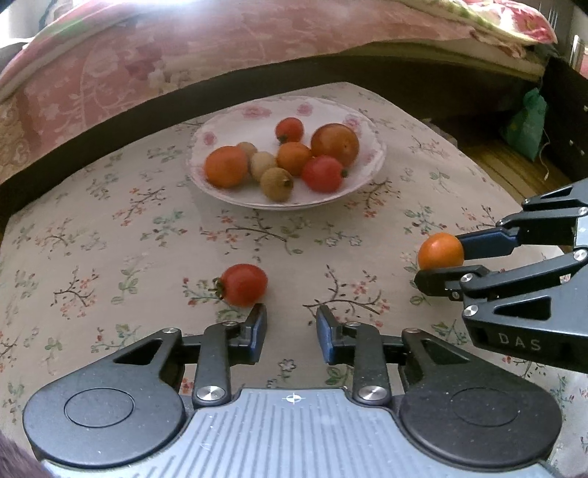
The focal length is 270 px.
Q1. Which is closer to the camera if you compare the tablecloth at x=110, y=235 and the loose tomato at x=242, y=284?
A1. loose tomato

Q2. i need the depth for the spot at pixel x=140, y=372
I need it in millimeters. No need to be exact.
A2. 61

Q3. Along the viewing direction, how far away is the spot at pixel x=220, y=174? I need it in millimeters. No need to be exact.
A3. 207

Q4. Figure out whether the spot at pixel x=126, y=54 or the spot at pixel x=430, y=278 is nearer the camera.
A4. spot at pixel x=430, y=278

